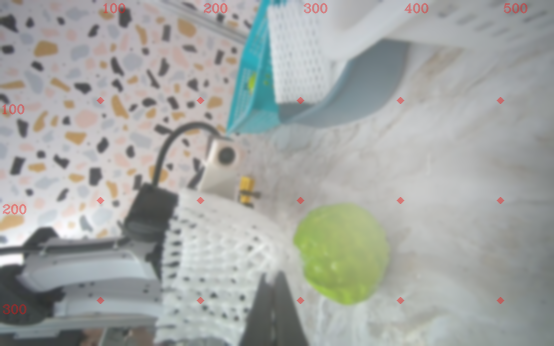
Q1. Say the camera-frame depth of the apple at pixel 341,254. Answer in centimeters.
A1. 14

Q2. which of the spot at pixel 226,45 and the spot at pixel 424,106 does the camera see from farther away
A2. spot at pixel 226,45

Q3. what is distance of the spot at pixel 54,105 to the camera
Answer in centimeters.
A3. 61

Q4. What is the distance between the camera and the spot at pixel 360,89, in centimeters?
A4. 17

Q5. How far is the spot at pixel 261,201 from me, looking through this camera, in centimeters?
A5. 49

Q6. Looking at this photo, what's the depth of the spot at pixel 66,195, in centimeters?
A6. 63

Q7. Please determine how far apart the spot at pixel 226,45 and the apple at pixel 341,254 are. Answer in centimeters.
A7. 82

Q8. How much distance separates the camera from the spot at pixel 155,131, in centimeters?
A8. 70

